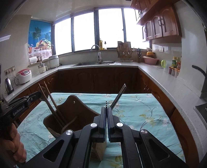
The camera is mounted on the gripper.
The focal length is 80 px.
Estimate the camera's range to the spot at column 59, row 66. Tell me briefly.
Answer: Approximately 165 cm.
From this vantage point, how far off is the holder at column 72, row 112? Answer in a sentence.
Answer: The depth is 17 cm.
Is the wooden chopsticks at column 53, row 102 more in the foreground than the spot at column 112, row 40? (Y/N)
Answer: Y
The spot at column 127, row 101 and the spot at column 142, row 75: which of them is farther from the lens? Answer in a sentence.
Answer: The spot at column 142, row 75 is further away.
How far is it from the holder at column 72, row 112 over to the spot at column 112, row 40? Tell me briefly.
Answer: Best guess: 187 cm.
